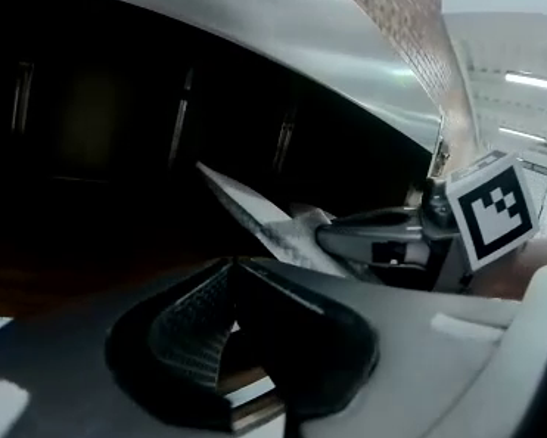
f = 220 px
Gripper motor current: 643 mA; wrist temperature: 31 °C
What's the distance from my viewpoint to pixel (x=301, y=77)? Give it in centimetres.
about 12.6 centimetres

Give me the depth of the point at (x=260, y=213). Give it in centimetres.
about 25.3 centimetres

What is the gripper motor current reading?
643 mA

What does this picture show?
It shows a close-up wrist-camera view of a black gripper in front of a dark space, with a black-and-white marker block off to the right.

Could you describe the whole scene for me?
A black gripper reaches up from the bottom of a wide, distorted view, with a dark area behind it on the left. To the right are a shiny grey and dark object, a pale pointed piece, and a white block with a black-and-white square marker. A curved silvery surface crosses the top, and bright strip lights show at the upper right.

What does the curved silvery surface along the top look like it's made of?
It looks like smooth, shiny metal.

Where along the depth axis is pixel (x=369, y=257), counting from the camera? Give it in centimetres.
about 21.0 centimetres

